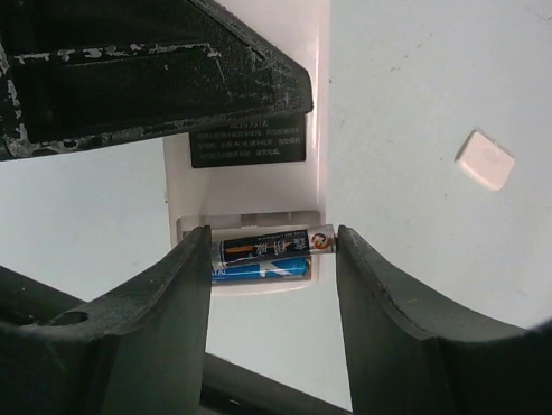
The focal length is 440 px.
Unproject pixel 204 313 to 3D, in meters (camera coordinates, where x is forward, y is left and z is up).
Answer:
(0.129, 0.021, -0.031)

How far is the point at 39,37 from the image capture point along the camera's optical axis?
11.2cm

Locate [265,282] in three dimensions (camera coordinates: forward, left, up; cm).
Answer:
(15.2, 0.3, -2.5)

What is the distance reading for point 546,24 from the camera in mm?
381

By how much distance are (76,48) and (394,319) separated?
4.06 inches

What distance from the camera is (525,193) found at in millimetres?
397

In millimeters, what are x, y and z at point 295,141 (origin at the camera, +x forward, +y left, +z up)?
(144, -6, 22)

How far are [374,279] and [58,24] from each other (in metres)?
0.103

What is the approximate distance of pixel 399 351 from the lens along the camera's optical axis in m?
0.073

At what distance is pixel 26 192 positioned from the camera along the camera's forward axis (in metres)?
0.335

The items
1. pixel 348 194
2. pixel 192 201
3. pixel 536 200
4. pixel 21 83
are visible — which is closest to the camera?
pixel 21 83

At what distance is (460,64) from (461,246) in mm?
161

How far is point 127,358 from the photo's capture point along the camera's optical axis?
6.6 cm

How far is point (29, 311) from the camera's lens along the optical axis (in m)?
0.351

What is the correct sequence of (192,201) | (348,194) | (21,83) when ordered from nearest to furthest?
(21,83) → (192,201) → (348,194)

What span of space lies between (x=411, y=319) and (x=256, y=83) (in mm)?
82

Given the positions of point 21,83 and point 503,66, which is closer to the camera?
point 21,83

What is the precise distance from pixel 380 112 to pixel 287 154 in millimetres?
247

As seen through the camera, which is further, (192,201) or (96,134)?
(192,201)

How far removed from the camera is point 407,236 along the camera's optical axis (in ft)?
1.266

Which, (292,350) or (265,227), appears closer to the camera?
(265,227)

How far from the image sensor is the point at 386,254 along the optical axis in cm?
38.5
